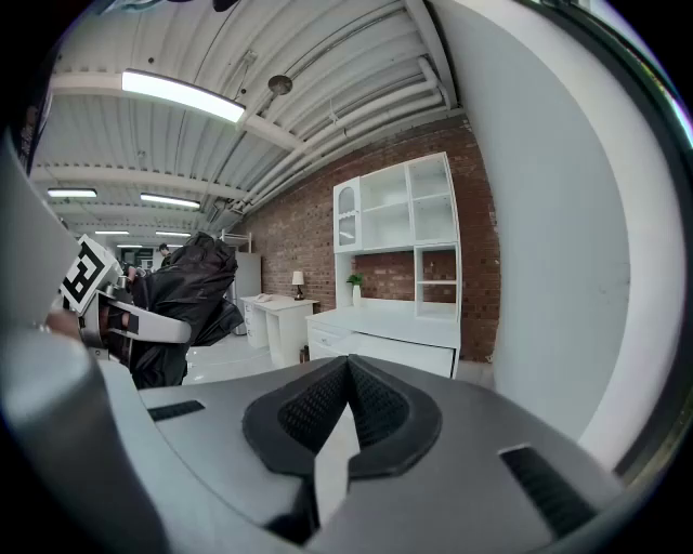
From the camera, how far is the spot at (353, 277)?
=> ~149 centimetres
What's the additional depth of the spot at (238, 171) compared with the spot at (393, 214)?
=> ~97 centimetres
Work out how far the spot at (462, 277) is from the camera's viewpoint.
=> ~115 centimetres
